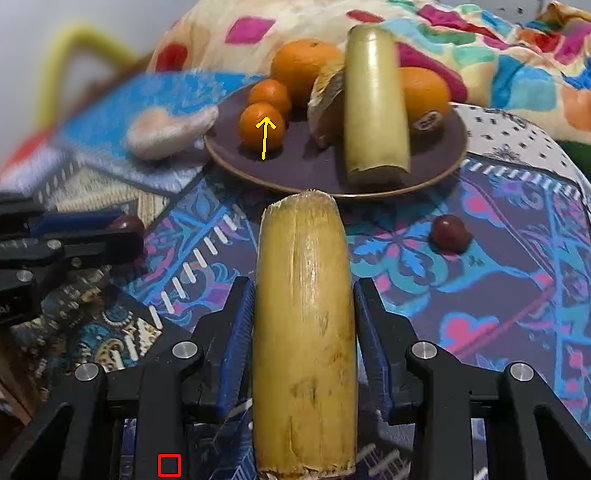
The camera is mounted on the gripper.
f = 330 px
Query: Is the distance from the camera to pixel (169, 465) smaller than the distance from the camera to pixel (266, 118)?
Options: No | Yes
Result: Yes
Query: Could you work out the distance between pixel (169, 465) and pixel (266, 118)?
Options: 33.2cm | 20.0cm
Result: 20.0cm
